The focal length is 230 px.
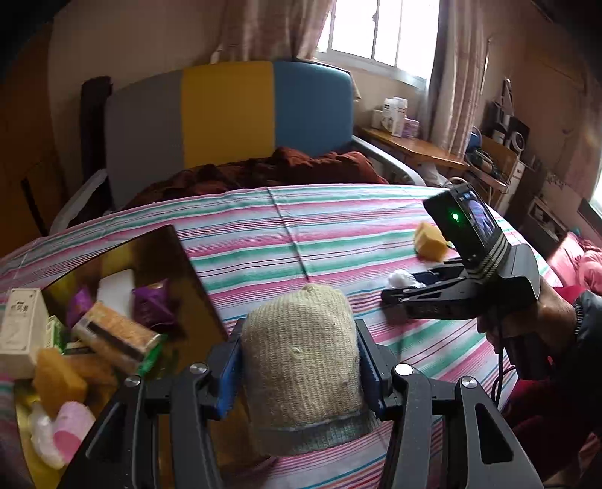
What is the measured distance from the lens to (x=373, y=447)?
143 millimetres

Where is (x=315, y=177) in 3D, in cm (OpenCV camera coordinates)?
(4.4, -24.1, 61.7)

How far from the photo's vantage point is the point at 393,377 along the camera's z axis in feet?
0.237

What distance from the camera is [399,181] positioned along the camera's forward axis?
29.69 inches

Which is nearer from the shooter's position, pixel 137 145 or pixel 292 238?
pixel 292 238

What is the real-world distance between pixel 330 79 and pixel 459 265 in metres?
0.998

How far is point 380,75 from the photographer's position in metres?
1.021

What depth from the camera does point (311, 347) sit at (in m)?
0.085

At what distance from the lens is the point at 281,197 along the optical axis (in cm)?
43.6

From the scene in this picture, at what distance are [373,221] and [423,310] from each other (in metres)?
0.260

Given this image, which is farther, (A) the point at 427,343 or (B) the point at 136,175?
(B) the point at 136,175

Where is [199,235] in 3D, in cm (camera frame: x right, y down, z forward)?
(-15.4, -4.3, 33.1)

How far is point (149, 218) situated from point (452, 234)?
1.497ft

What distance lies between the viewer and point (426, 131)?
4.100 ft

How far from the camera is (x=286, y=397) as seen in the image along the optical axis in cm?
7.4

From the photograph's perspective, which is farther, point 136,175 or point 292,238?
point 136,175

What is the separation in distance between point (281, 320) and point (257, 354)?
0.69 inches
